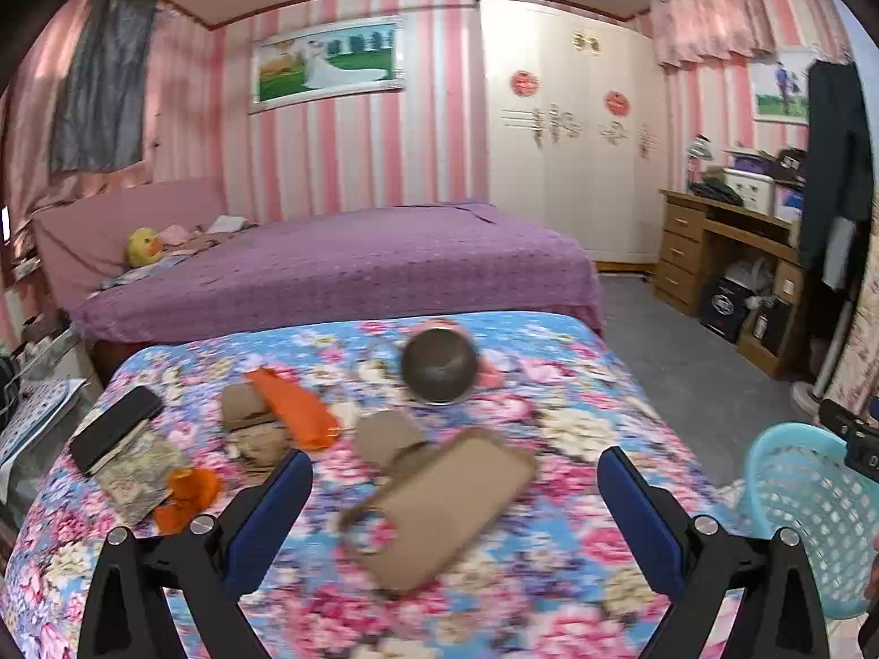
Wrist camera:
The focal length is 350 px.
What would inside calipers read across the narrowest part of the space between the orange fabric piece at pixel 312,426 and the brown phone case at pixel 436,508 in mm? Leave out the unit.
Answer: 66
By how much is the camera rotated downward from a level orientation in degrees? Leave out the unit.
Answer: 27
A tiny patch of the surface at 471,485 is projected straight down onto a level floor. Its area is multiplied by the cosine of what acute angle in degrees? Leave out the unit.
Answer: 2
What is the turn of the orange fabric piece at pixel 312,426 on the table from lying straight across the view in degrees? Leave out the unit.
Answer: 42
